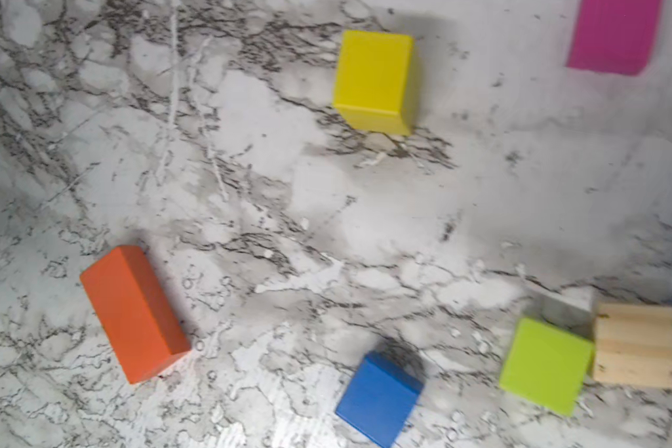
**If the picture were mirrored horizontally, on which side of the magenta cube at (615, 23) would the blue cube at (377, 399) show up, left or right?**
Right.

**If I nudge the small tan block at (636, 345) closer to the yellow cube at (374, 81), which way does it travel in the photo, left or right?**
Left.

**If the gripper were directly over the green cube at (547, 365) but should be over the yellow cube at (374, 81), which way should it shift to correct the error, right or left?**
Left.

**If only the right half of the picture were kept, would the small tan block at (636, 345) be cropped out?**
No.

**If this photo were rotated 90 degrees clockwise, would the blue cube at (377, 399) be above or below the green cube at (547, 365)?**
Above.

